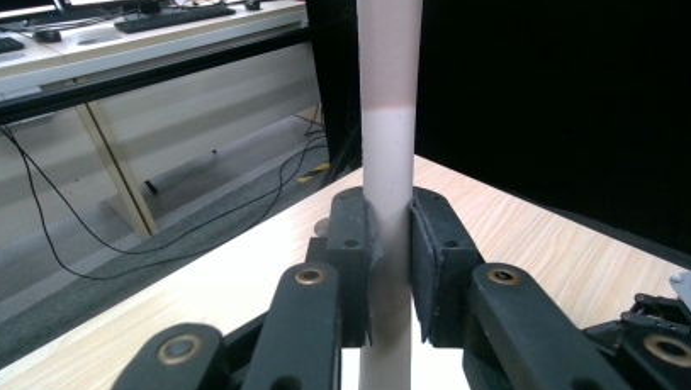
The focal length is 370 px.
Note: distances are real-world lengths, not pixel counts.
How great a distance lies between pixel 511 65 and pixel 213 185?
4.876 feet

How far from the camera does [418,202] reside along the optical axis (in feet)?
0.320

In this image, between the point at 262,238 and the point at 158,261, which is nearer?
the point at 262,238

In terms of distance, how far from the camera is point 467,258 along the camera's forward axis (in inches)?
3.00

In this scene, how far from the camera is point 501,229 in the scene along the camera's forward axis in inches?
20.52

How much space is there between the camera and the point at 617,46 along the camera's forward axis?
3.258 ft

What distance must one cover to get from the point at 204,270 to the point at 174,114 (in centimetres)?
121.7

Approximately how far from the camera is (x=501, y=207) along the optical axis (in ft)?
1.841

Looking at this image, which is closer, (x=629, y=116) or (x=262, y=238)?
(x=262, y=238)

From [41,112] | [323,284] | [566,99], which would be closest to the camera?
[323,284]

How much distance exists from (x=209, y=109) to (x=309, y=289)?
5.623 feet

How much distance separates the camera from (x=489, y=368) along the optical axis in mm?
70

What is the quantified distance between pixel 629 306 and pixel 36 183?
154.9 cm

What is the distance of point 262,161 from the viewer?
2.107 metres

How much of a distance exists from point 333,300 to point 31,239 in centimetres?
207.1

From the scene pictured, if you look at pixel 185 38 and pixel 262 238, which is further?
pixel 185 38

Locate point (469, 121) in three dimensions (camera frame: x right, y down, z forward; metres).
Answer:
(0.473, -0.281, 1.395)

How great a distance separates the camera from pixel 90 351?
398mm

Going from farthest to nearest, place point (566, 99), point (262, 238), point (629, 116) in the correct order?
point (566, 99) > point (629, 116) > point (262, 238)

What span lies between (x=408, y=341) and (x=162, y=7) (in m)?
1.909

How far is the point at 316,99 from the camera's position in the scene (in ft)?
7.056

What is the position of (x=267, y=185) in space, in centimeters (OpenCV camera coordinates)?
(-40.4, -4.8, 192.1)

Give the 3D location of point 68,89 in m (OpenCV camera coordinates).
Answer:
(-0.645, -0.248, 0.864)
